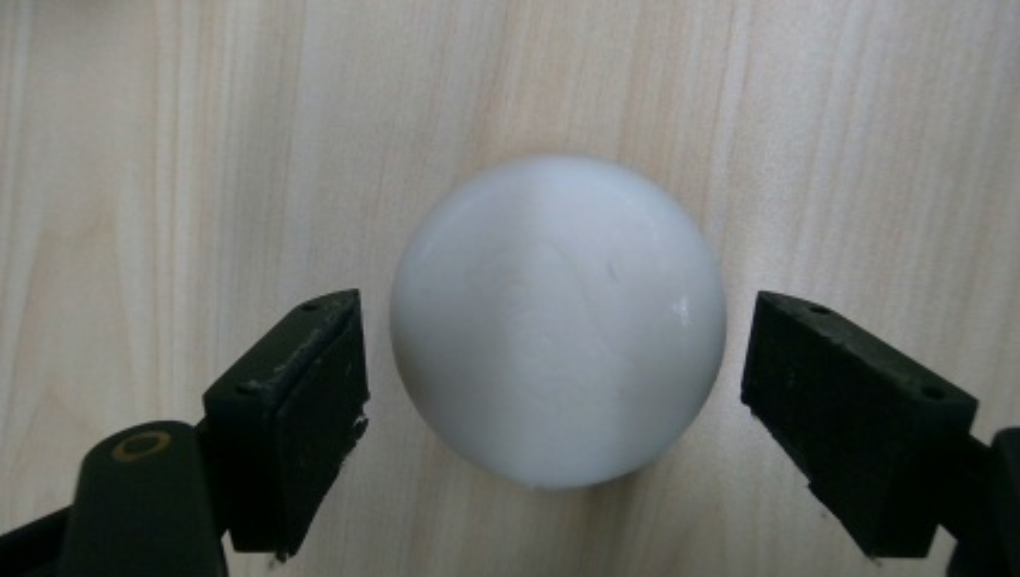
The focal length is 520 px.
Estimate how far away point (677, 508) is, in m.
0.136
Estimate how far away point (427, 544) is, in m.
0.143
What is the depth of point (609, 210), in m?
0.094
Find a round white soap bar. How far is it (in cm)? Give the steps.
Location: (556, 306)
Edges: (390, 322), (722, 322)
Span in pixels = 722 − 390 = 332 px
Physical span ≈ 6.3 cm
Distance from the camera = focal length × physical span / span in pixels = 520 × 6.3 / 332 = 9.9 cm
